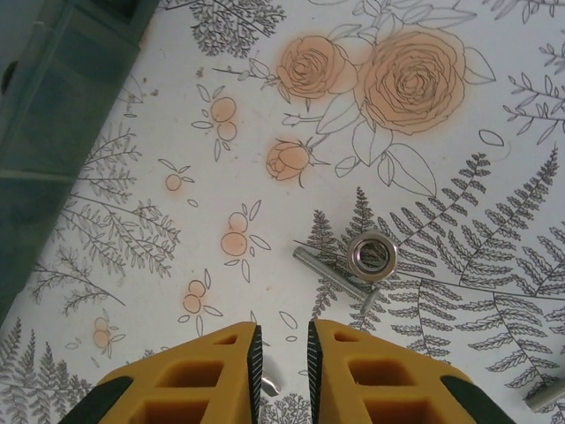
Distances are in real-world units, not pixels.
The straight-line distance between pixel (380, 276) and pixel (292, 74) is 0.090 m.
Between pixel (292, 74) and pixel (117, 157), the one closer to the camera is pixel (292, 74).
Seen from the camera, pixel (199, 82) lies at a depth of 0.162 m.
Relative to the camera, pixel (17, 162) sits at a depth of 0.146 m.
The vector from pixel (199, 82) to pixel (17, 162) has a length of 0.085 m.
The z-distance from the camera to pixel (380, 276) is 0.129 m.
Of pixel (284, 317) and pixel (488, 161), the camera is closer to pixel (488, 161).
